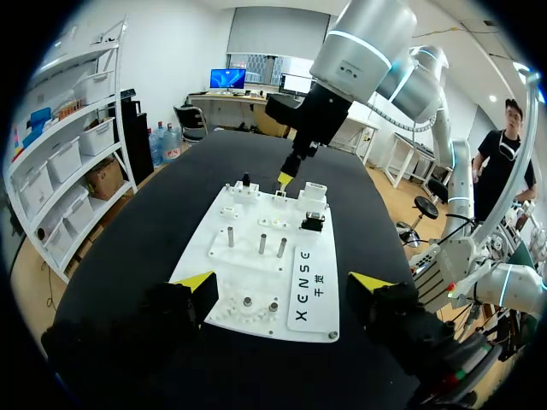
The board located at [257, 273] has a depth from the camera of 25 cm.
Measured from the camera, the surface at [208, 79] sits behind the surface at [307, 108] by 217 cm.
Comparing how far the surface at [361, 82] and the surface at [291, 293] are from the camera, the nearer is the surface at [361, 82].
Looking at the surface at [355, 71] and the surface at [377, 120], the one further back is the surface at [377, 120].
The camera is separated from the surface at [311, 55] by 235 cm.
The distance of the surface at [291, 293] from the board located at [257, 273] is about 6 cm.
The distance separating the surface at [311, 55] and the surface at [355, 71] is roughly 346 cm.
